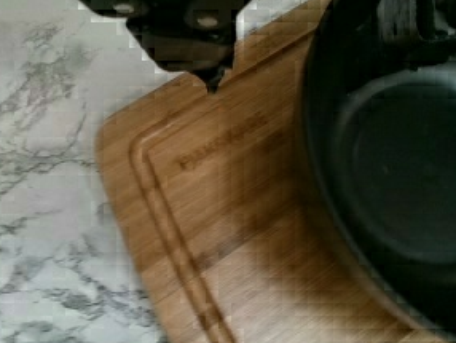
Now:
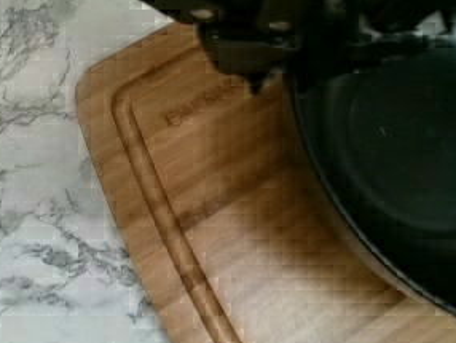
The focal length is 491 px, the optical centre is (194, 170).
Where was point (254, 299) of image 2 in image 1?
[270, 336]
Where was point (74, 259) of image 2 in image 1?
[92, 302]
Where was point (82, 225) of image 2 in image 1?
[100, 269]
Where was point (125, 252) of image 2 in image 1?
[142, 294]
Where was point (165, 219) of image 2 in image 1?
[181, 260]
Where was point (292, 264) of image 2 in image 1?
[304, 302]
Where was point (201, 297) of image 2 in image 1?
[218, 336]
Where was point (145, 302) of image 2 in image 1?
[162, 342]
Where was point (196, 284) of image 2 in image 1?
[213, 324]
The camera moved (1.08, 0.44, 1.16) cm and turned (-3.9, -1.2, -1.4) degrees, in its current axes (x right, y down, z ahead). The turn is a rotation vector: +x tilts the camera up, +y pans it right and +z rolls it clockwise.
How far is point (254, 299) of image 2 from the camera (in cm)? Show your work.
Match in image 1: (270, 336)
Lens distortion: small
Corrected for the turn = (270, 336) rotated by (3.9, 1.2, 1.4) degrees = (275, 302)
Shift in x = 275 - 254 = 21 px
Pixels from centre = 275 - 194 = 81 px
Depth = (focal length · move right - pixels from centre · move ahead) / shift = (491 · 1.08 - 81 · 1.16) / 21 = (530.28 - 93.96) / 21 = 436.32 / 21 = 20.8 cm
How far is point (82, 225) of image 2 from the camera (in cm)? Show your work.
Match in image 1: (100, 269)
Lens distortion: small
Corrected for the turn = (100, 269) rotated by (3.9, 1.2, 1.4) degrees = (110, 232)
Shift in x = 110 - 82 = 28 px
Pixels from centre = 110 - 194 = -84 px
Depth = (focal length · move right - pixels from centre · move ahead) / shift = (491 · 1.08 - (-84) · 1.16) / 28 = (530.28 - (-97.44)) / 28 = 627.72 / 28 = 22.4 cm
